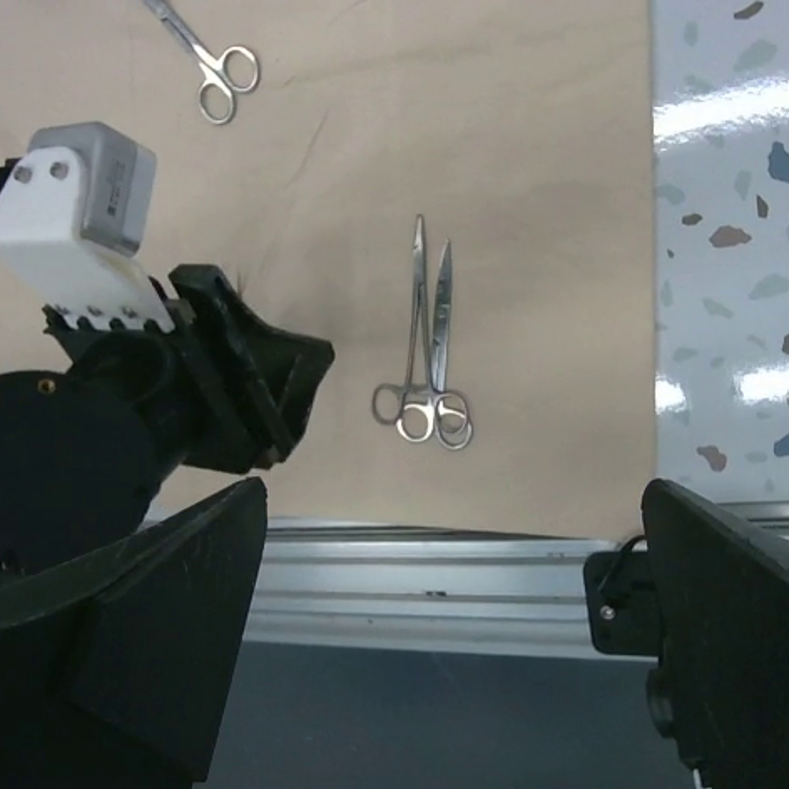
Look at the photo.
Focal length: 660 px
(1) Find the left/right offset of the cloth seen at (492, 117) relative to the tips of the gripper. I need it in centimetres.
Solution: right by 2.0 centimetres
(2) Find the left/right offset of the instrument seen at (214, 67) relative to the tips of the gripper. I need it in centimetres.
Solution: left by 16.0 centimetres
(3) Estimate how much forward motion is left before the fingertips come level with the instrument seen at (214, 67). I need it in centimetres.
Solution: around 36.5 centimetres
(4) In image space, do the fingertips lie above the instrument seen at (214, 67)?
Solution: no
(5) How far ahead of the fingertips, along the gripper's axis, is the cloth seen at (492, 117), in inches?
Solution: around 11.6 inches
